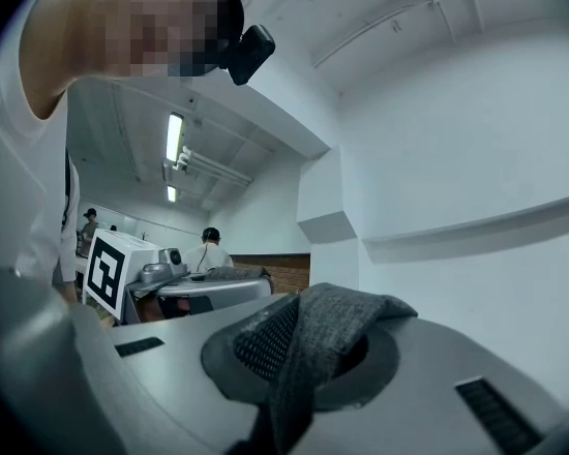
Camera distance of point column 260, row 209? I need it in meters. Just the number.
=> 2.66
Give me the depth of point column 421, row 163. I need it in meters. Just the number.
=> 0.75
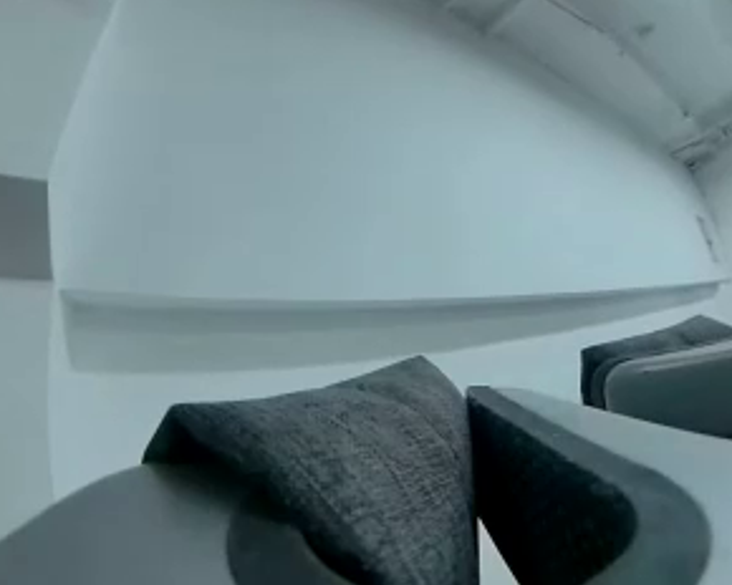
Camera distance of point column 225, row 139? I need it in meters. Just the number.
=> 1.10
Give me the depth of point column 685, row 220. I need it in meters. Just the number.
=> 2.93
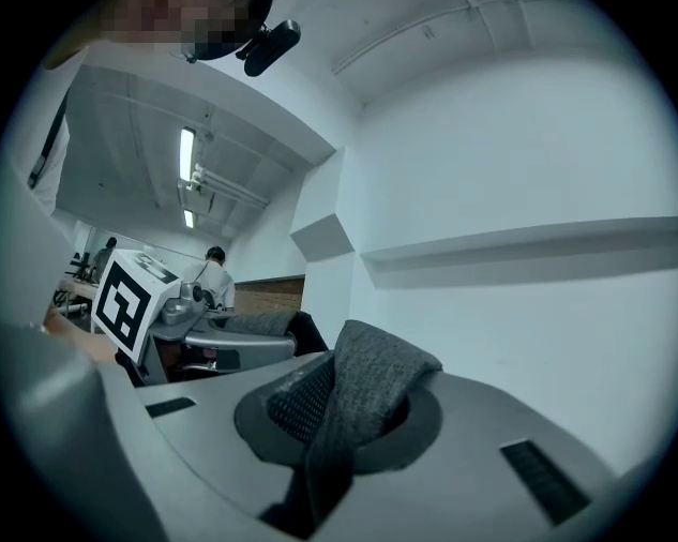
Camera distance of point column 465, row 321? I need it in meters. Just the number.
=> 0.57
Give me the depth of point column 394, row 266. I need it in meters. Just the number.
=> 0.90
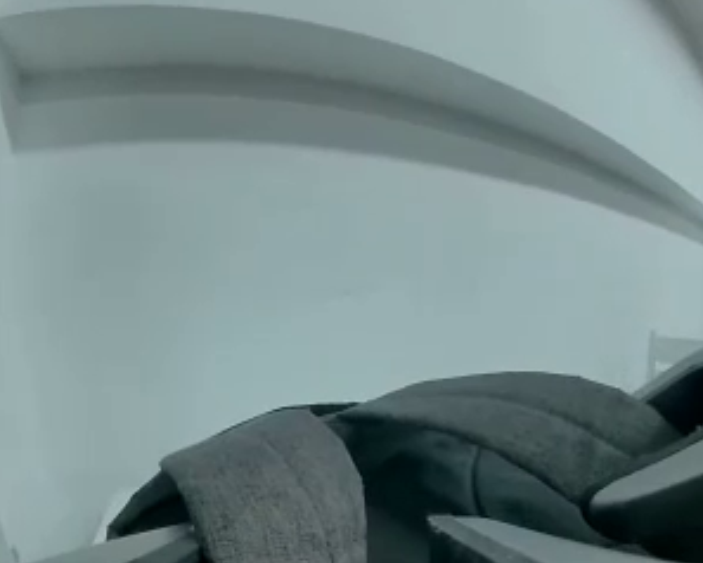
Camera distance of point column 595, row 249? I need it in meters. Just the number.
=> 1.24
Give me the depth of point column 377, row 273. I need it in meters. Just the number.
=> 0.81
